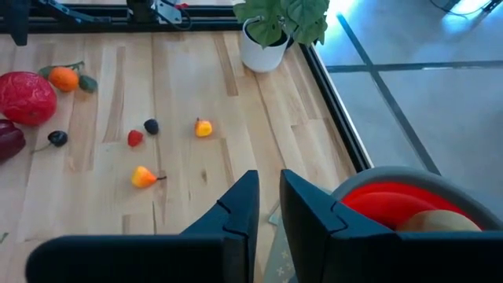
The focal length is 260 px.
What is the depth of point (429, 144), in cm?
165.9
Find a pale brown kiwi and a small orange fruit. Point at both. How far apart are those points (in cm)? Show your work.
Pale brown kiwi: pixel (432, 220), depth ≈ 20.5 cm
Small orange fruit: pixel (64, 77), depth ≈ 43.9 cm
Difference across the image ≈ 50.1 cm
Depth difference = 43.9 - 20.5 = 23.4 cm
Total distance = sqrt(difference across the image^2 + depth difference^2) = sqrt(50.1^2 + 23.4^2) = 55.3 cm
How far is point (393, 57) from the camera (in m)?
2.065
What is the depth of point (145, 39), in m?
0.562
